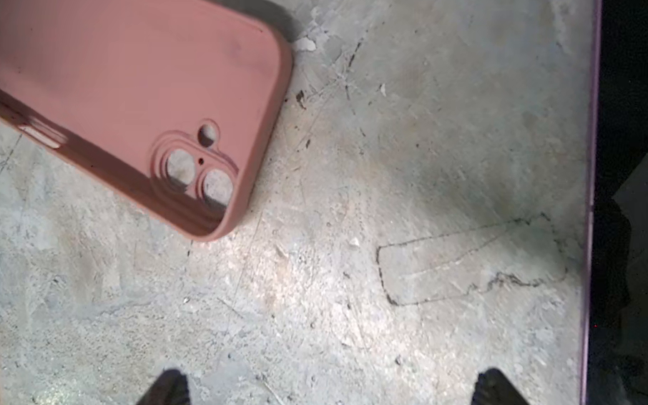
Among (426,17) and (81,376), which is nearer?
(426,17)

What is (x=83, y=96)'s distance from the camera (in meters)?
0.194

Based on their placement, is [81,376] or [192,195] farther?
[81,376]

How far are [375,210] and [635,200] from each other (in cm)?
7.1

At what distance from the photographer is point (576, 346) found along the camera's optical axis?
0.475 feet

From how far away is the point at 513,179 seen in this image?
0.461 feet

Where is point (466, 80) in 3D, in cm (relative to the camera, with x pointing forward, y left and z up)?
(13.9, -4.2, 3.4)

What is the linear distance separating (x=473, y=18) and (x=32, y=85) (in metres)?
0.183

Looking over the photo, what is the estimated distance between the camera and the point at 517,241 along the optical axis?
144 mm

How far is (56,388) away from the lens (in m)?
0.228

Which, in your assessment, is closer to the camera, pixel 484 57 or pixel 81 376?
pixel 484 57

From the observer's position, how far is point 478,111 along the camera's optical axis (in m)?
0.140

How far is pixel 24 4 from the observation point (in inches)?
7.79

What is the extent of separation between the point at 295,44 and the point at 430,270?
0.264ft

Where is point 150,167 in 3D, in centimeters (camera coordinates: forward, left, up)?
(18.7, 6.7, 1.4)

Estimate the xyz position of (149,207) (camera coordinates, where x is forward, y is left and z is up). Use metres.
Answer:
(0.180, 0.063, 0.000)

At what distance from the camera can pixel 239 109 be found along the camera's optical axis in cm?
16.8

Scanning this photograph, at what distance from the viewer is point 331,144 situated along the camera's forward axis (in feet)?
0.520

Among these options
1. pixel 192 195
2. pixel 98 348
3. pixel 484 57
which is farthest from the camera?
pixel 98 348

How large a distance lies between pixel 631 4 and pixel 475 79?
4.2 cm

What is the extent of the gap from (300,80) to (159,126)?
61 mm

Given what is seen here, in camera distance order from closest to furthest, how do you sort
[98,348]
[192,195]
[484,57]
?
[484,57] → [192,195] → [98,348]

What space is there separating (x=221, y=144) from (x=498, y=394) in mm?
120
